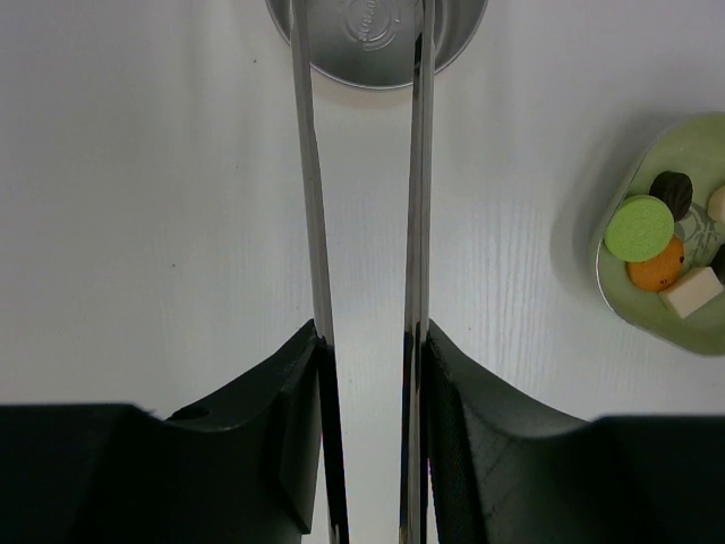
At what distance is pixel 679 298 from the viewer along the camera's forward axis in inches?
12.01

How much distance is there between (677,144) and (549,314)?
0.450 ft

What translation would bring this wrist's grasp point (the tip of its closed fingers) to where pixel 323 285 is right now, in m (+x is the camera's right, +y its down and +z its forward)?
(-0.031, -0.011, 0.152)

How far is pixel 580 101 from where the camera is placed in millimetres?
294

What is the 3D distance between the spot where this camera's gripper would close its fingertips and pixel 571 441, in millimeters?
110

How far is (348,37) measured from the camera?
277 millimetres

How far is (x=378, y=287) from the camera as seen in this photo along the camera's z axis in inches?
12.05

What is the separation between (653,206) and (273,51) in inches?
10.41

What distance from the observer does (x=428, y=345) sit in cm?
12.0

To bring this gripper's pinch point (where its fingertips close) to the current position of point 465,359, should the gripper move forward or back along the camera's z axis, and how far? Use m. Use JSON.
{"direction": "back", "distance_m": 0.044}

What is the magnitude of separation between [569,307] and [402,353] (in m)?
0.12

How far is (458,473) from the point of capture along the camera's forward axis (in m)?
0.08

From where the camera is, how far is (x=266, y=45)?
0.901 feet

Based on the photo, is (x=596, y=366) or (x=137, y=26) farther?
(x=596, y=366)

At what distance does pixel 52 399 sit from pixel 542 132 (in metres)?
0.38

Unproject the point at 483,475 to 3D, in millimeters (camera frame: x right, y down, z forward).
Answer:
(16, 28, 61)

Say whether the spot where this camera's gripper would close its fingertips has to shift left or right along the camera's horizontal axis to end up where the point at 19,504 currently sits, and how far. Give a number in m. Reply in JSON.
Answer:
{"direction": "left", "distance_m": 0.025}

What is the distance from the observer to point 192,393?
309 mm

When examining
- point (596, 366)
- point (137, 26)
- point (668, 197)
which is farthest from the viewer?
point (596, 366)

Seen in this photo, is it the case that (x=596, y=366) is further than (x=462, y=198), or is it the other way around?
(x=596, y=366)

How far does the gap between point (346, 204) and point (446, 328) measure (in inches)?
4.41

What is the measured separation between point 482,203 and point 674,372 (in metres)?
0.20

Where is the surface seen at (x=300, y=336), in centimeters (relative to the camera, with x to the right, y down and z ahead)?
(-1.9, 1.8, 12.7)

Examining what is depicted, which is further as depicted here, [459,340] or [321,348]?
[459,340]

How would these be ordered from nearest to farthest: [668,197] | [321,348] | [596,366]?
[321,348] → [668,197] → [596,366]

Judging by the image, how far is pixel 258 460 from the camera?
0.214 ft

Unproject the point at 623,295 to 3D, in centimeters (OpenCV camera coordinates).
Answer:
(18.3, 1.6, 31.5)
